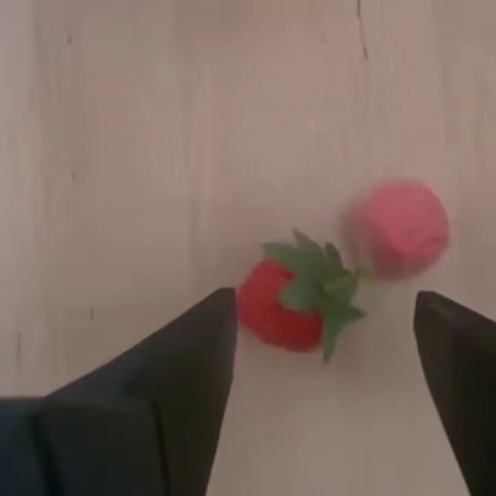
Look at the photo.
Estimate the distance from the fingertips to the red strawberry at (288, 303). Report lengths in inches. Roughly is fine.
Measured from the fingertips, the red strawberry at (288, 303) is 1 in away.

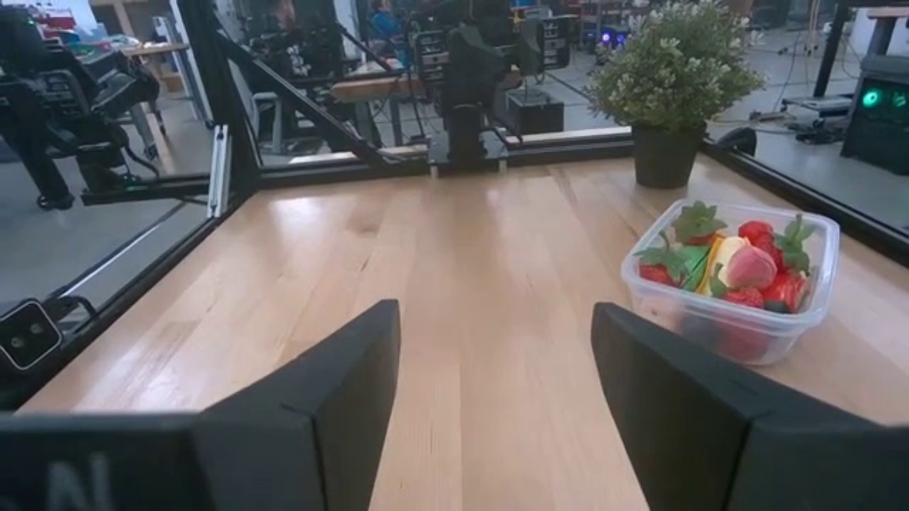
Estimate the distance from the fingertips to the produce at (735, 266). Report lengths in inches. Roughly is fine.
Measured from the fingertips, the produce at (735, 266) is 12 in away.

